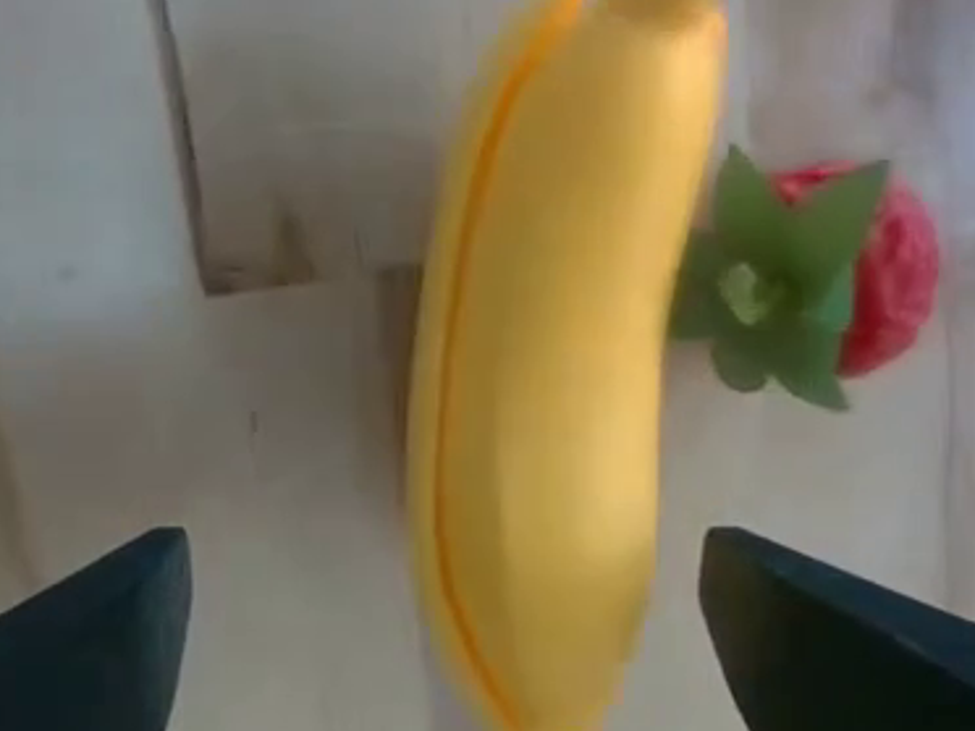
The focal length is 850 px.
### Compute the distance from the fingertips to the unheld banana located at (564,368). Roughly is fine. Don't use digits.
one inch

